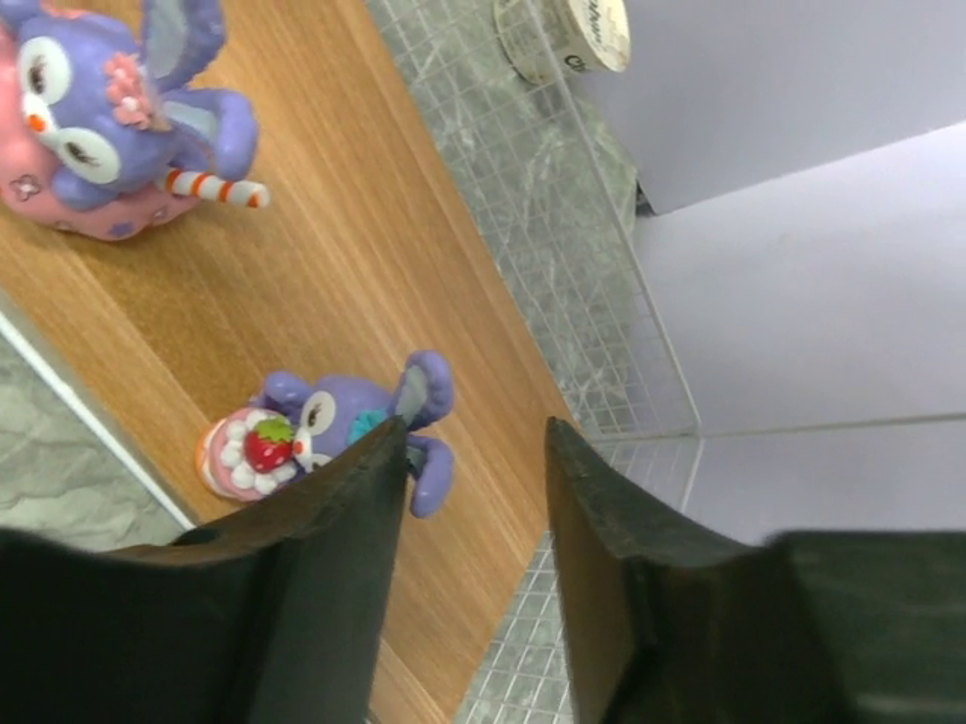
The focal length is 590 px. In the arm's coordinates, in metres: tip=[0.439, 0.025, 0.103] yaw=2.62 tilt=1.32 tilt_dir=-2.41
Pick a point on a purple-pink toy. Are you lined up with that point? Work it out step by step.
Purple-pink toy: pixel (296, 423)
Spot straight below the gripper: (293, 458)
Gap right in the picture ~ -0.018 m
Gap up in the picture ~ 0.006 m
Picture right, in the arm's axes = (cos(yaw), sin(yaw)) = (cos(2.62), sin(2.62)) = (-0.867, 0.498)
Picture up, in the arm's axes = (-sin(yaw), cos(yaw)) = (-0.498, -0.867)
Move = gap right * picture right + gap up * picture up = -0.018 * (-0.867, 0.498) + 0.006 * (-0.498, -0.867) = (0.013, -0.014) m
New position = tip + move = (0.439, 0.025) + (0.013, -0.014) = (0.452, 0.011) m
Distance to move = sqrt(0.013**2 + (-0.014)**2) = 0.019 m
Lined up (within 0.02 m)? 0.019 < 0.02, so yes
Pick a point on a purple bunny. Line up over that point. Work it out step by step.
Purple bunny: pixel (109, 104)
Spot straight below the gripper: (293, 458)
Gap right in the picture ~ -0.084 m
Gap up in the picture ~ 0.059 m
Picture right, in the arm's axes = (cos(yaw), sin(yaw)) = (cos(2.62), sin(2.62)) = (-0.867, 0.498)
Picture up, in the arm's axes = (-sin(yaw), cos(yaw)) = (-0.498, -0.867)
Move = gap right * picture right + gap up * picture up = -0.084 * (-0.867, 0.498) + 0.059 * (-0.498, -0.867) = (0.043, -0.093) m
New position = tip + move = (0.439, 0.025) + (0.043, -0.093) = (0.482, -0.068) m
Distance to move = sqrt(0.043**2 + (-0.093)**2) = 0.102 m
Lined up before the move (within 0.02 m)? 0.102 >= 0.02, so no
